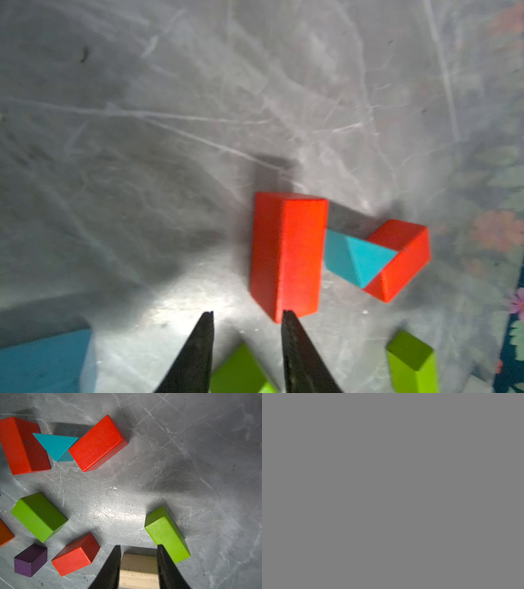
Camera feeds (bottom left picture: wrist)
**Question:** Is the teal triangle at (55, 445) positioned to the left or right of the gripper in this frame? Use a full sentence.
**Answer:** To center on the teal triangle at (55, 445), the arm must translate left.

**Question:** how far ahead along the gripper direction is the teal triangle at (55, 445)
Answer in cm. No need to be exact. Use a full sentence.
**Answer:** In the gripper's forward direction, the gap from the tips to the teal triangle at (55, 445) measures 7 cm.

